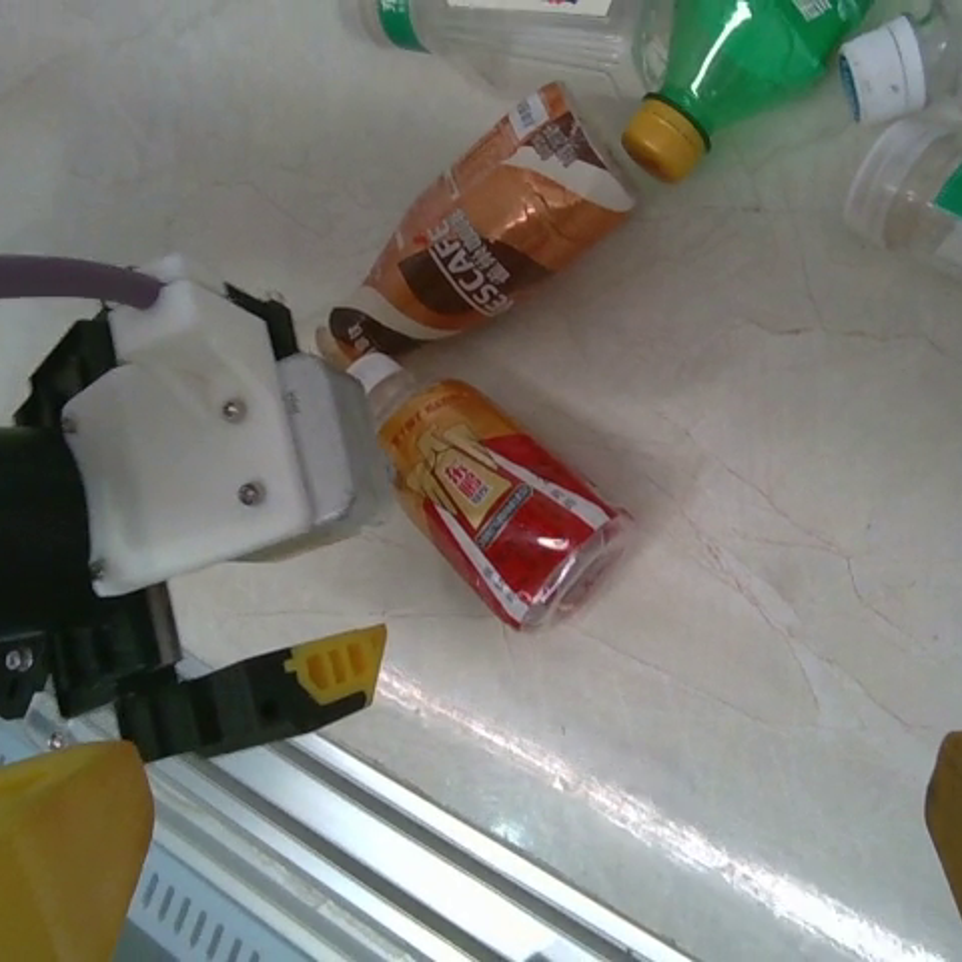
1. Calculate the end-effector-frame translation, excluding approach, that aligns the gripper with the brown bottle.
1.4 centimetres to the left; 3.7 centimetres up.
2. Give me the depth of the brown bottle.
29.4 centimetres.
